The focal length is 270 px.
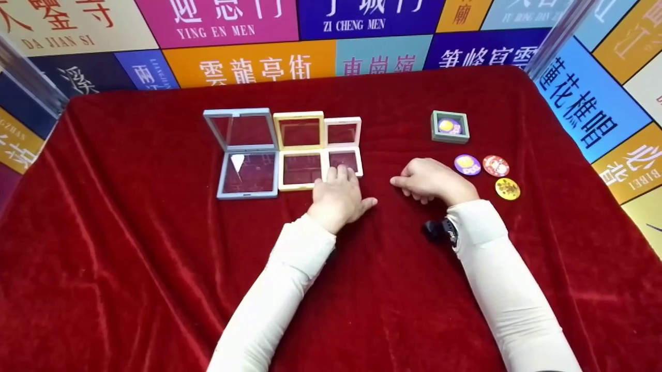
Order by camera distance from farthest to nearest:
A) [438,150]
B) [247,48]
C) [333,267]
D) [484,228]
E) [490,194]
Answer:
[247,48] > [438,150] > [490,194] > [333,267] > [484,228]

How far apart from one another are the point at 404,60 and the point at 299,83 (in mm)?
264

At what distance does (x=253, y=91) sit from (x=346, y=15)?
0.266m

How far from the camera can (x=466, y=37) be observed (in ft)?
2.098

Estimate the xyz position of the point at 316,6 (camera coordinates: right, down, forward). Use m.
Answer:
(-0.016, -0.375, 0.556)

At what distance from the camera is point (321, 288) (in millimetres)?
418

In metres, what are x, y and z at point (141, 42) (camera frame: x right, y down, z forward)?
(-0.387, -0.314, 0.578)

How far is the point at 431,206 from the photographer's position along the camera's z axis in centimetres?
48.4

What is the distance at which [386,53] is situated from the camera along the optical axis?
0.654 m

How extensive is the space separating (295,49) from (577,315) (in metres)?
0.699

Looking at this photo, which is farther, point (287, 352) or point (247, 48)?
point (247, 48)

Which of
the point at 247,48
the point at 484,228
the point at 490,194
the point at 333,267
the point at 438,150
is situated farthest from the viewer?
the point at 247,48

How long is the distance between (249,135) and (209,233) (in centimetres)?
23.9

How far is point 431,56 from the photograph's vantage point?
0.671 metres

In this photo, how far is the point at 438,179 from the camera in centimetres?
42.1

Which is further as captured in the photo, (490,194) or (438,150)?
(438,150)

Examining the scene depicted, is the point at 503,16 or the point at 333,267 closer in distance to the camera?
the point at 333,267

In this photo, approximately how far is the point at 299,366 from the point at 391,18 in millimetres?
665

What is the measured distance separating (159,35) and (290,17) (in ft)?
0.913

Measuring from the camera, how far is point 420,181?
1.435 feet

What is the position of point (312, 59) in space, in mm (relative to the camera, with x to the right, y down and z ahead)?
(-29, -311, 645)

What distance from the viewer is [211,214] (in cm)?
48.1

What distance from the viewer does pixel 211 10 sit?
1.786 feet
